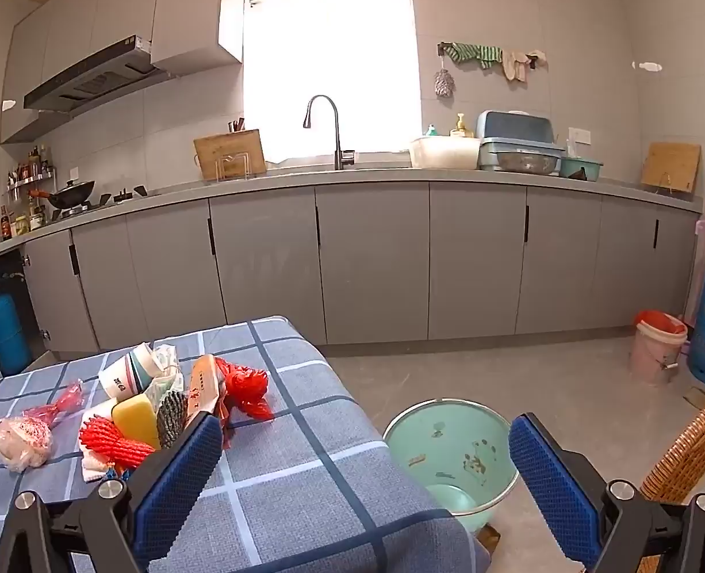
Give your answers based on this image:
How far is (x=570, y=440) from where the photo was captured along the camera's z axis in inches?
36.12

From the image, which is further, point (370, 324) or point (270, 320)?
point (370, 324)

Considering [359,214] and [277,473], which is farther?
[359,214]

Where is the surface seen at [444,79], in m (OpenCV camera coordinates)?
(0.479, -1.121, 1.630)

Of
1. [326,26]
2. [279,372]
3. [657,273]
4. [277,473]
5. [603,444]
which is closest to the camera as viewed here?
[277,473]

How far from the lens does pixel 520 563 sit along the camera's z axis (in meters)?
0.545

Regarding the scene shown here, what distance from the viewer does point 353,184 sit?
4.236ft

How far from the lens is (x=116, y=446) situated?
0.961 feet

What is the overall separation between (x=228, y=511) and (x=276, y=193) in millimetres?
1187

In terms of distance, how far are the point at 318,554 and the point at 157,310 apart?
1504 mm

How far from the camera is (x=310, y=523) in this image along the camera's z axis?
0.862 ft

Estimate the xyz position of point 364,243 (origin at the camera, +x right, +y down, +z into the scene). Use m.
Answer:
(0.047, -0.165, 1.362)

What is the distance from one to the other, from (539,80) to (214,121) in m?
1.851

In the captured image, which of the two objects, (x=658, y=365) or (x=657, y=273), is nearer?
(x=658, y=365)

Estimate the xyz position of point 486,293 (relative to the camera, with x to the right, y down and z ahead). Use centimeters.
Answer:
(55.9, 2.2, 141.6)

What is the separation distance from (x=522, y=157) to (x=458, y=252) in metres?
0.515

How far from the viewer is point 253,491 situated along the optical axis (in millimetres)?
302

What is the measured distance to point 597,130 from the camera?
1665 millimetres

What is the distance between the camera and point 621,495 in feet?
0.182

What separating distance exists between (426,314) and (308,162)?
101.1 centimetres

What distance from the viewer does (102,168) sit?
69.77 inches

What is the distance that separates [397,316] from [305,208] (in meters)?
0.568

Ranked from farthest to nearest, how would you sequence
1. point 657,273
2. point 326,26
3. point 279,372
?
point 326,26 → point 657,273 → point 279,372
